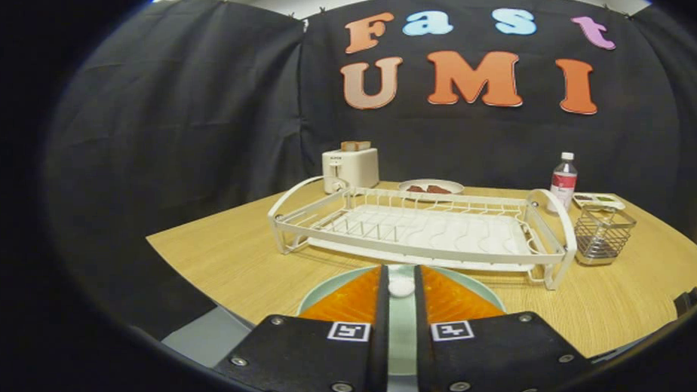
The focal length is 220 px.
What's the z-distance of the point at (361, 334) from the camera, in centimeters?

6.9 cm.

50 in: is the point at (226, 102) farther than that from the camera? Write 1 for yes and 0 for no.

0

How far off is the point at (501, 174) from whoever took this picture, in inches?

24.8 in.

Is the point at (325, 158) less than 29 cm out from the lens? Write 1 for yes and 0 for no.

0

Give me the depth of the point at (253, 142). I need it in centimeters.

89.2 cm.

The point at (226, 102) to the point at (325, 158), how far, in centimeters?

53.0 cm.

